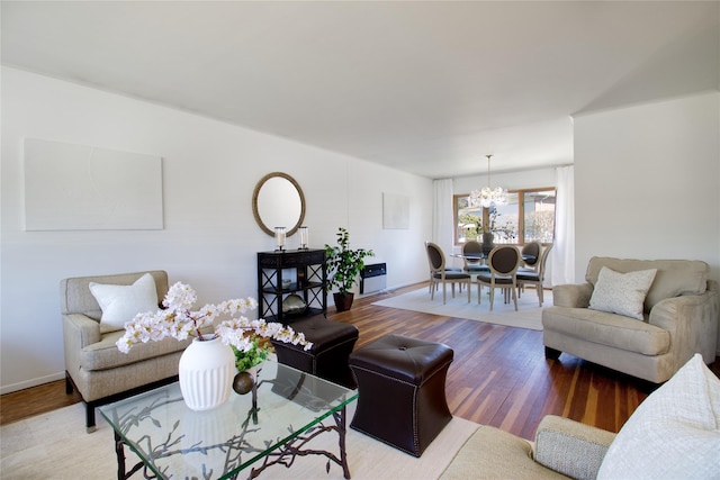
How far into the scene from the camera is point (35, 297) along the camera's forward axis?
2.58 meters

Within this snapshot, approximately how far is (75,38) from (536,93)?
11.9 feet

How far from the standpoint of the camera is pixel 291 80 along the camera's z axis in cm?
276

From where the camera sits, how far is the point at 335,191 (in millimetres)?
5289

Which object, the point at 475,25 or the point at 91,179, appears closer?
the point at 475,25

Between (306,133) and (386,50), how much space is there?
212 cm

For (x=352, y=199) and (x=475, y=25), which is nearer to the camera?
(x=475, y=25)

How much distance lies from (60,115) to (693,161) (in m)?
5.62

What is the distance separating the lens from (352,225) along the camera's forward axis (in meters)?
5.61

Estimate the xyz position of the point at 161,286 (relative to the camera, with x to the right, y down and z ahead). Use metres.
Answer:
(-1.73, 0.40, 2.86)

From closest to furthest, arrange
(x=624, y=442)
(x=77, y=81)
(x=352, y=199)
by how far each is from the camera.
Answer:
1. (x=624, y=442)
2. (x=77, y=81)
3. (x=352, y=199)

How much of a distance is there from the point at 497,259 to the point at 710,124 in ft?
8.31

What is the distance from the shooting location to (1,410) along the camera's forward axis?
223cm

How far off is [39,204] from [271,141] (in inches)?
95.2

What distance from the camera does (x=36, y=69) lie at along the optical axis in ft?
8.29

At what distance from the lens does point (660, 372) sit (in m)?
2.26

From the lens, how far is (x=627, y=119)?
3.39m

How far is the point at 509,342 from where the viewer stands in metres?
3.44

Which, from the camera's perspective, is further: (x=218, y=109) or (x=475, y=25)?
(x=218, y=109)

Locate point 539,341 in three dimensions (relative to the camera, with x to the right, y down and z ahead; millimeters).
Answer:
(1891, 1067, 3465)

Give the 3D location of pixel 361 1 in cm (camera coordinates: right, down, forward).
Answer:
(1, -132, 182)

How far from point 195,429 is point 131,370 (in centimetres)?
114

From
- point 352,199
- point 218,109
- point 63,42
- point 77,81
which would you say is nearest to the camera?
point 63,42
